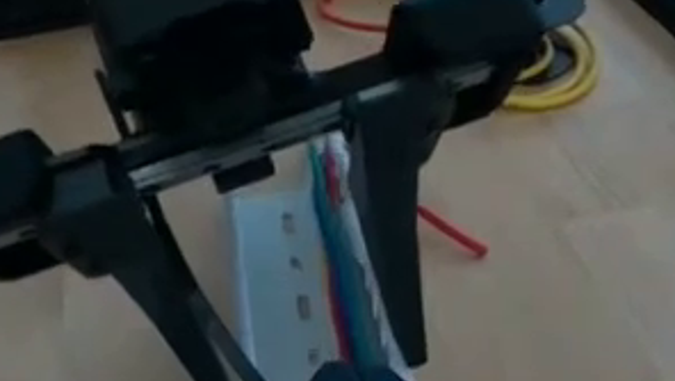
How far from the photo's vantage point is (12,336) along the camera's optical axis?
0.297m

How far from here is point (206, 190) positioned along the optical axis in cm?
36.7

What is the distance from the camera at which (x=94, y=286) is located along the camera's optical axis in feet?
1.046

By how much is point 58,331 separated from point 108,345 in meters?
0.025

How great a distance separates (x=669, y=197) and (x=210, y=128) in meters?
0.231

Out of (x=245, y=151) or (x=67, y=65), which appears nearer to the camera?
(x=245, y=151)

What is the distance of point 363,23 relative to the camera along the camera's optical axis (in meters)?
0.487

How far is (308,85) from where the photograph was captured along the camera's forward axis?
23.1 cm

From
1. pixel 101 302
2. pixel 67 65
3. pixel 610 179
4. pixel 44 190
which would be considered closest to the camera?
pixel 44 190

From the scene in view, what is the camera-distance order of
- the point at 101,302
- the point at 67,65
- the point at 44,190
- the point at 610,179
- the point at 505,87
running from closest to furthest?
1. the point at 44,190
2. the point at 505,87
3. the point at 101,302
4. the point at 610,179
5. the point at 67,65

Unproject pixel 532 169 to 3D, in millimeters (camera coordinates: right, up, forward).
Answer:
(94, 9, 371)

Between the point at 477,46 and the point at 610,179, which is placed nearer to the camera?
the point at 477,46

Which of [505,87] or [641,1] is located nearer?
[505,87]

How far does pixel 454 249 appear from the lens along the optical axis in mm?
330

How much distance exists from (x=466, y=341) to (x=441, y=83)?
0.373ft

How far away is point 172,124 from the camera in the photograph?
8.74 inches

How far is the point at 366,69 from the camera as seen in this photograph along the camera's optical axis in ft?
0.773

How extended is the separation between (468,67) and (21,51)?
0.355 metres

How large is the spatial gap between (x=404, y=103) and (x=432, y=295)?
113 millimetres

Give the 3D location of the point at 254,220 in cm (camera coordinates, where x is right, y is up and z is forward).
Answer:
(-3.7, -1.4, 32.8)

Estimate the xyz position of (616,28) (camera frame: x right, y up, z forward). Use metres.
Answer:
(0.167, 0.096, 0.473)

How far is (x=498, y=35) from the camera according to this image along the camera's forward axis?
227 millimetres

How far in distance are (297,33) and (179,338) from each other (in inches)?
3.82
